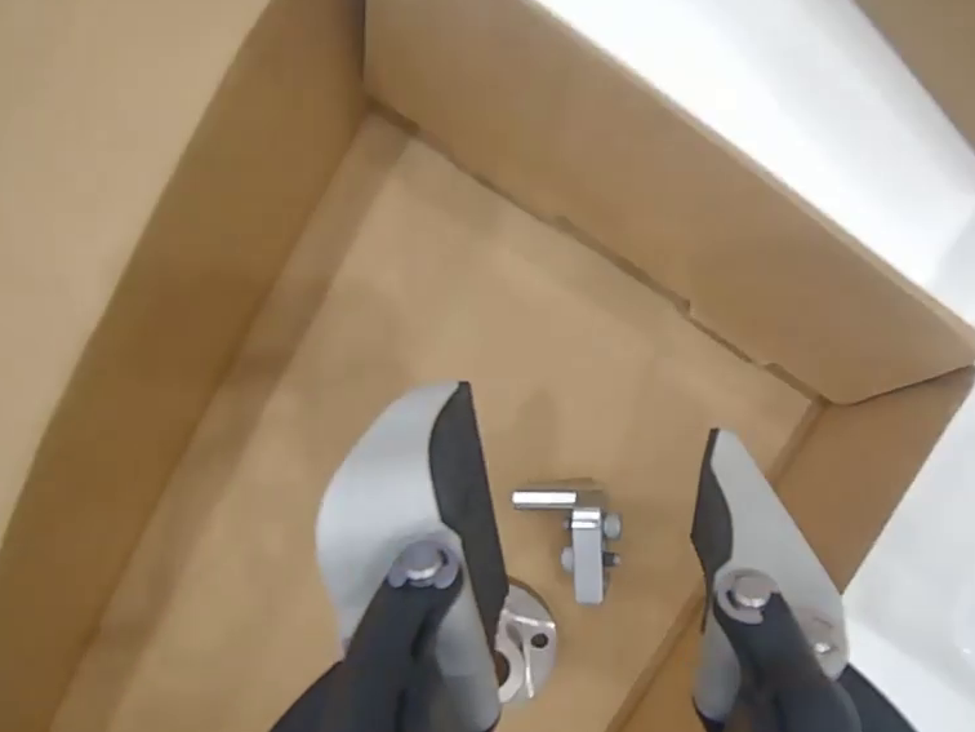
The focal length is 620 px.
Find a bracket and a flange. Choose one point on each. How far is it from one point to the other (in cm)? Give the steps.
Bracket: at (581, 538), depth: about 22.8 cm
Flange: at (526, 648), depth: about 24.4 cm
Gap in the image plane: about 5.0 cm
Depth gap = 24.4 - 22.8 = 1.6 cm
Distance = sqrt(gap in the image plane^2 + depth gap^2) = sqrt(5.0^2 + 1.6^2) = 5.2 cm
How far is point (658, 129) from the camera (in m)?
0.165
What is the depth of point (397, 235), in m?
0.215
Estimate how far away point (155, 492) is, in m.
0.211
